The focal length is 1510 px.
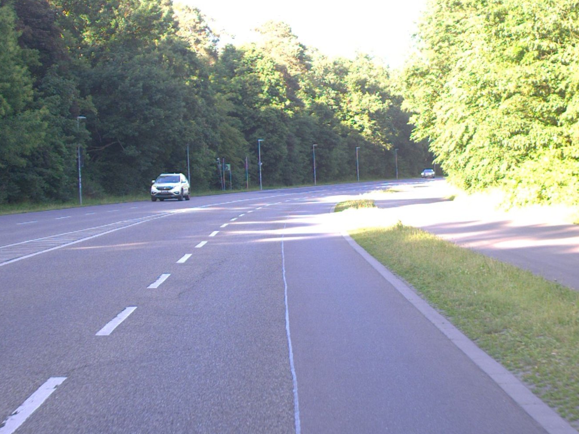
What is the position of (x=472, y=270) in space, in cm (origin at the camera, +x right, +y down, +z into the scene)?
(274, 79, 2266)

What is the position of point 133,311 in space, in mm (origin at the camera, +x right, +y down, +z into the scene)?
(-1746, 1053, 16888)

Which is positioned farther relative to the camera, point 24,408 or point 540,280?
point 540,280

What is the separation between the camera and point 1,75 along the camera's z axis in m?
72.3

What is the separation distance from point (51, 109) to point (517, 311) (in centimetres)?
5853

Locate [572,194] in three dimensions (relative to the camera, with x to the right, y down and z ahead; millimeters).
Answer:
(7923, -639, 42384)

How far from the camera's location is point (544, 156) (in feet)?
178

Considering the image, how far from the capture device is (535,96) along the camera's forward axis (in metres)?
50.4

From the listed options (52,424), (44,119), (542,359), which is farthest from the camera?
(44,119)

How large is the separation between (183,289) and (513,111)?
33815 mm

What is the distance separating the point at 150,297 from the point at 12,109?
178 ft

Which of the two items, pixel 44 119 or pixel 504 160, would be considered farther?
pixel 44 119

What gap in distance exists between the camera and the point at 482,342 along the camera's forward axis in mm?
14079

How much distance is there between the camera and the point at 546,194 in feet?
156

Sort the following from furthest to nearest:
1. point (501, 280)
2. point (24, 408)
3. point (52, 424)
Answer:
point (501, 280) > point (24, 408) > point (52, 424)

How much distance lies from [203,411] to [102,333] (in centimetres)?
483

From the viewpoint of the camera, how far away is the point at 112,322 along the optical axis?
15679 mm

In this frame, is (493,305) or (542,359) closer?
(542,359)

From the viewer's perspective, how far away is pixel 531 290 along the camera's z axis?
61.1 feet

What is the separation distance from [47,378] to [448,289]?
361 inches

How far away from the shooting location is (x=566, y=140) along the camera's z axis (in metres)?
48.0

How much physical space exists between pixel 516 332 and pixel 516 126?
36850 millimetres

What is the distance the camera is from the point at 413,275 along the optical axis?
22939 millimetres
